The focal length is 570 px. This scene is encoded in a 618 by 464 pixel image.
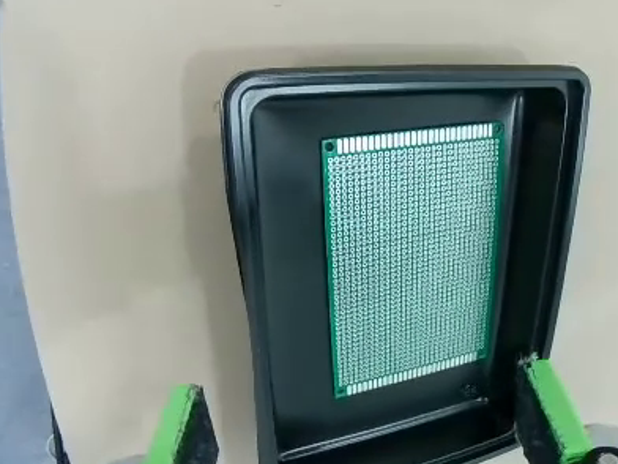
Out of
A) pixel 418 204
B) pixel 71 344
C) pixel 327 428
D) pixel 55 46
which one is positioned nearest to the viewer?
pixel 55 46

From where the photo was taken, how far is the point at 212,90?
0.613ft

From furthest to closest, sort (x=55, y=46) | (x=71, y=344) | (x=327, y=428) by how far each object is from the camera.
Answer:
(x=327, y=428) → (x=71, y=344) → (x=55, y=46)

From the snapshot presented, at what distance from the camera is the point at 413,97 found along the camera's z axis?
8.12 inches

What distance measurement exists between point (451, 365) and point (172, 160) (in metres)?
0.163

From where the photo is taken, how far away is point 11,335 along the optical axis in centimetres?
111.9

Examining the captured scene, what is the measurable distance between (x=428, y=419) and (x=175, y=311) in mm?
139

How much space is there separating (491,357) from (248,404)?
12.2cm

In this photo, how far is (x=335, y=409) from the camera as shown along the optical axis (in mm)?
253

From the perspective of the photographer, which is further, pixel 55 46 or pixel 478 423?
pixel 478 423

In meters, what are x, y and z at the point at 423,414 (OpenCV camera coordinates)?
(0.056, 0.092, 0.272)

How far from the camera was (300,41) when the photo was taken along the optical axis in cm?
18.9

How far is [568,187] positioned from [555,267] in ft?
0.118

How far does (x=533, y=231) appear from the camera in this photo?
0.229 metres

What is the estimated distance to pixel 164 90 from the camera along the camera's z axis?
182mm

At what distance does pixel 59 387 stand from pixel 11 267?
3.293 feet

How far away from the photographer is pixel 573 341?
291 mm

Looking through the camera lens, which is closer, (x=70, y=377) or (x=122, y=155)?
(x=122, y=155)

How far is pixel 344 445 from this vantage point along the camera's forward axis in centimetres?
25.9

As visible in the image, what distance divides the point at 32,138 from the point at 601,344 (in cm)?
30.9

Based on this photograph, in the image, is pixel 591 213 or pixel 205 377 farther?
pixel 591 213

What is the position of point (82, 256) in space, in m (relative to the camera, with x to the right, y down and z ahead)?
(-0.081, 0.009, 0.194)

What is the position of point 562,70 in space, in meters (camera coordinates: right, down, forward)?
(0.092, -0.059, 0.189)
